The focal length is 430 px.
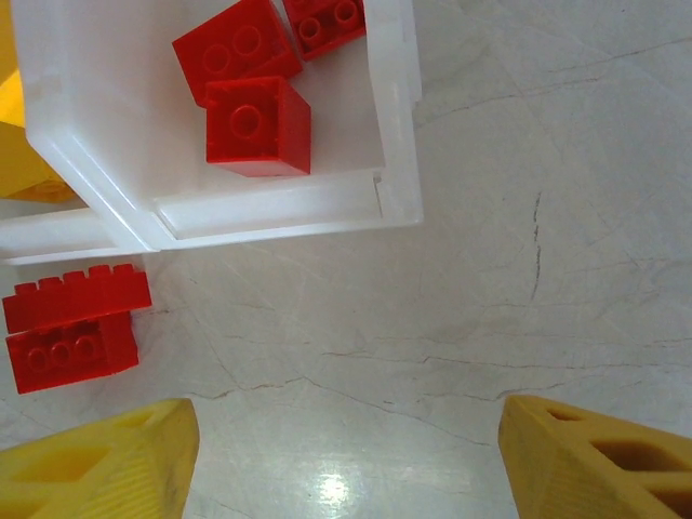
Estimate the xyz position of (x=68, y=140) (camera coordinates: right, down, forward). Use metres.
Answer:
(-0.092, -0.041, 0.143)

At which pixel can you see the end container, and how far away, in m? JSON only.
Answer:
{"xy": [394, 131], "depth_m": 0.132}

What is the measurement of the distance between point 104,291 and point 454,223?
0.167m

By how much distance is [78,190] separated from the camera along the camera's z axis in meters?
0.163

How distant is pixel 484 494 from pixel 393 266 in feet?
0.363

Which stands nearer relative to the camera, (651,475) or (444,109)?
(651,475)

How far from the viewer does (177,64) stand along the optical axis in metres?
0.201

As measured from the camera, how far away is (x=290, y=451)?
21.2 centimetres

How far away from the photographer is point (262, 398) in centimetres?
21.5

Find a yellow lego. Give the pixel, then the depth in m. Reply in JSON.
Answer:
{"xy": [22, 162], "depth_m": 0.203}

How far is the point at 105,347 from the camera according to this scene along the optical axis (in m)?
0.211

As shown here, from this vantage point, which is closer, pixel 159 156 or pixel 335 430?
pixel 159 156

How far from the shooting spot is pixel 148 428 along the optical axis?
7.5cm

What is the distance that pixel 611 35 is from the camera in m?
0.170

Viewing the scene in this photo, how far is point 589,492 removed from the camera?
0.205 ft

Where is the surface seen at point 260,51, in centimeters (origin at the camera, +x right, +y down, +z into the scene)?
(-3.5, -9.0, 18.2)

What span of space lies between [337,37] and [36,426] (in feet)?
0.905

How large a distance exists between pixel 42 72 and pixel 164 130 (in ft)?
0.164

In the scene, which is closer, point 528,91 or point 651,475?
point 651,475
